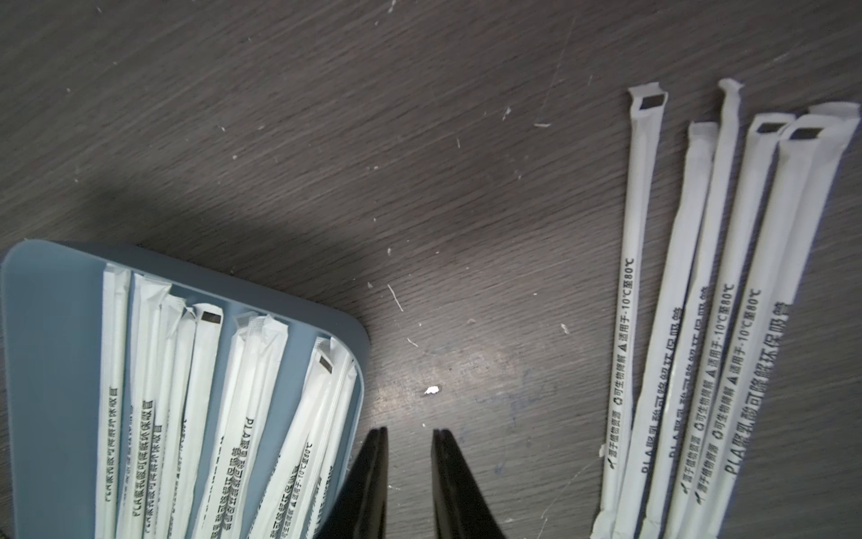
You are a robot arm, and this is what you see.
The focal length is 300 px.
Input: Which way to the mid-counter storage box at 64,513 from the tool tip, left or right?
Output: left
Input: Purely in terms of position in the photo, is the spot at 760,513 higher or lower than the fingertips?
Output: lower
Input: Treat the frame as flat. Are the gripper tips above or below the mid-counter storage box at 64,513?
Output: above
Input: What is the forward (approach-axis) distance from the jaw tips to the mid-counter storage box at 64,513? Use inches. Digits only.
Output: 1.7
